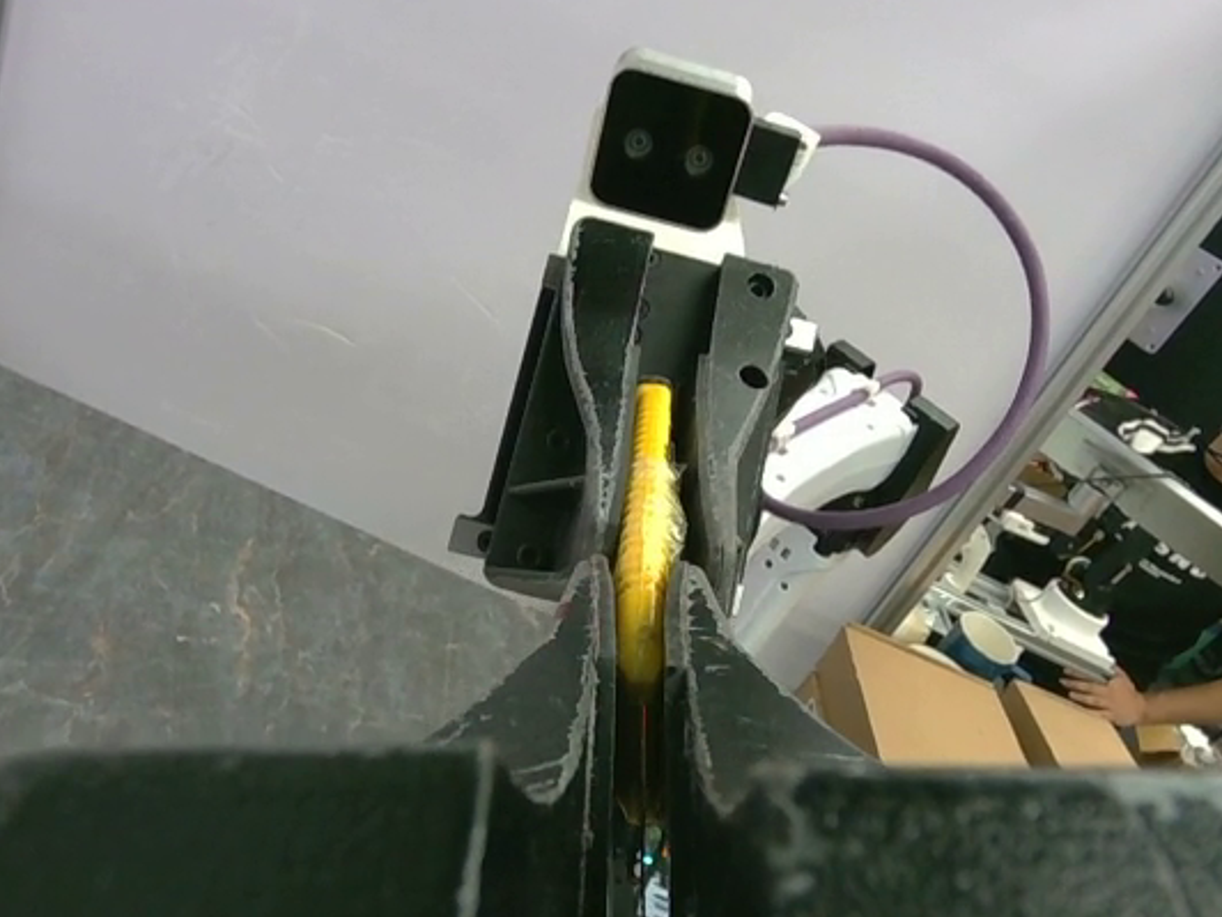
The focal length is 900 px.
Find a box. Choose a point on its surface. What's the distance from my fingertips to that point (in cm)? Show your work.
Where the fingertips would meet: pixel (646, 578), depth ~ 14.9 cm
Box: pixel (906, 709), depth ~ 81.8 cm
Forward = object depth - fingertip depth = 81.8 - 14.9 = 66.9 cm
Right of the fingertips ~ 22.9 cm
Down from the fingertips ~ 20.3 cm
Total distance = sqrt(forward**2 + right**2 + down**2) = sqrt(66.9**2 + 22.9**2 + 20.3**2) = 73.6 cm
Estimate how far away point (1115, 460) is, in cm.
108.7
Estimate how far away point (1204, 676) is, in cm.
165.5
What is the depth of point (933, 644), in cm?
120.0
